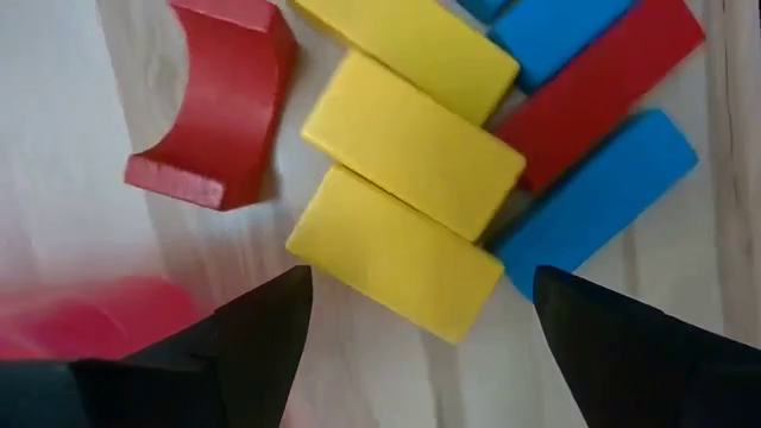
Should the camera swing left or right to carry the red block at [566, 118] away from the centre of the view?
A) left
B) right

A

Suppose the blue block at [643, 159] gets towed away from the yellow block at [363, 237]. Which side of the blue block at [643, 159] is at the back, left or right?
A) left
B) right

A

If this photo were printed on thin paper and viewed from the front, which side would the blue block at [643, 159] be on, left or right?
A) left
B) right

B

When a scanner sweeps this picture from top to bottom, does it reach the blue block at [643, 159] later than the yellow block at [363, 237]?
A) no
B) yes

A

